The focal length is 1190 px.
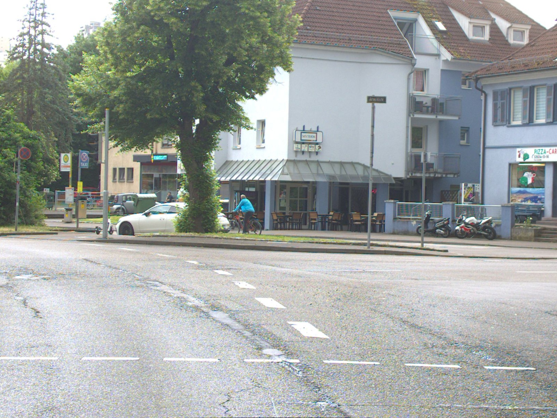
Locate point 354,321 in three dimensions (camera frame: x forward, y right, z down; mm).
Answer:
(14261, 913, 1336)

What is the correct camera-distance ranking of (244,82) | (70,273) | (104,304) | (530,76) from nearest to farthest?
(104,304) → (70,273) → (244,82) → (530,76)

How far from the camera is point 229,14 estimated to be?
34429 mm

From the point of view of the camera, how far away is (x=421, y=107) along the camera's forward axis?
5826 centimetres

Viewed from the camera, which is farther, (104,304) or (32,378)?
(104,304)

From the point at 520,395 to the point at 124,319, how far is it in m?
5.74

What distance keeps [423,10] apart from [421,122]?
261 inches

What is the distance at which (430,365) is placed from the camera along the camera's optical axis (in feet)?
35.2

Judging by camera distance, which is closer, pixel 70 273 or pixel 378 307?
pixel 378 307

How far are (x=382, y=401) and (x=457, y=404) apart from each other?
55 centimetres

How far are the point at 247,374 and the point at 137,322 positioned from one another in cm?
387

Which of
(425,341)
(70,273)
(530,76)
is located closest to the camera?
(425,341)

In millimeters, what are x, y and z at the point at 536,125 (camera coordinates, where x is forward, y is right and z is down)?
(52206, 11273, -3620)

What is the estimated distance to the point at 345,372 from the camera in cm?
1007

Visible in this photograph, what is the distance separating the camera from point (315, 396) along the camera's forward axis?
29.2 ft

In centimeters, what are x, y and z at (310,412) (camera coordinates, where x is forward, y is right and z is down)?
(817, 22, 138)

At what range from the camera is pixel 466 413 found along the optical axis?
8.34 meters

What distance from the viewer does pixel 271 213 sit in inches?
2335

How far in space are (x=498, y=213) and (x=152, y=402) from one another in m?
47.4

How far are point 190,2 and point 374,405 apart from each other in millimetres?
25699

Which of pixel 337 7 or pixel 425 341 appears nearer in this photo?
pixel 425 341

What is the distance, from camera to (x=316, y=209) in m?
61.1

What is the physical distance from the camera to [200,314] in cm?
1442
